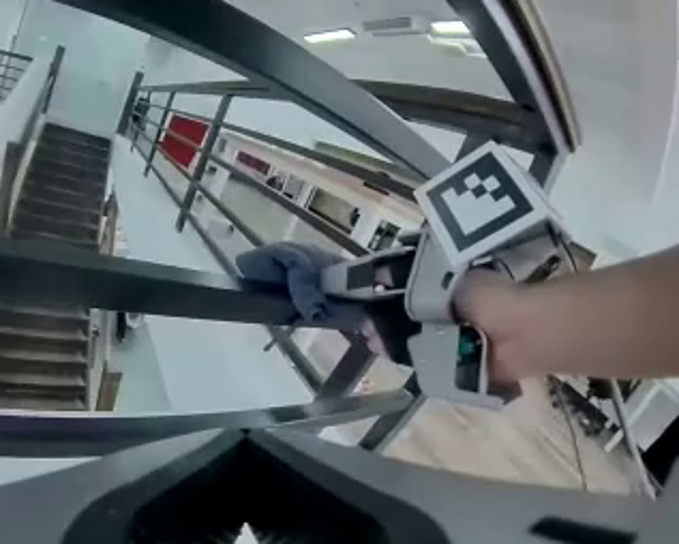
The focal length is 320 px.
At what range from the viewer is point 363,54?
5.705 metres

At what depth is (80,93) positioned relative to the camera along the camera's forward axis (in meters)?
4.619

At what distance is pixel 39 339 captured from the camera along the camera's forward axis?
8.451ft

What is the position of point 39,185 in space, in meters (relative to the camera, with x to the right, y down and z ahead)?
(-4.104, -1.265, 3.155)

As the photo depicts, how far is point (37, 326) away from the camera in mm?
2609

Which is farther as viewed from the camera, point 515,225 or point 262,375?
point 262,375

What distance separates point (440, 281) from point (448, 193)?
2.19 inches

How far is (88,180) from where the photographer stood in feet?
12.416

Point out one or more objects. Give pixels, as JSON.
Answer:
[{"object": "cloth", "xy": [290, 279]}]

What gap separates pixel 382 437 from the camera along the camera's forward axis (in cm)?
67.6

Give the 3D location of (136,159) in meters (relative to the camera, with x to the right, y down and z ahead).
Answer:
(-2.298, -1.348, 3.116)

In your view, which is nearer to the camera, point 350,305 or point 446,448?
point 350,305

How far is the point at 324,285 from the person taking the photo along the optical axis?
0.290m

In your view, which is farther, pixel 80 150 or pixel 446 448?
pixel 80 150

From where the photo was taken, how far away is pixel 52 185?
10.867 ft

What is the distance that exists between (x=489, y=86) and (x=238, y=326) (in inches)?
192.31

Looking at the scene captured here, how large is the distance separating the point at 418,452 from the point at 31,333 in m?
3.950

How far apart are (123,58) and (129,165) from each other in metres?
4.393
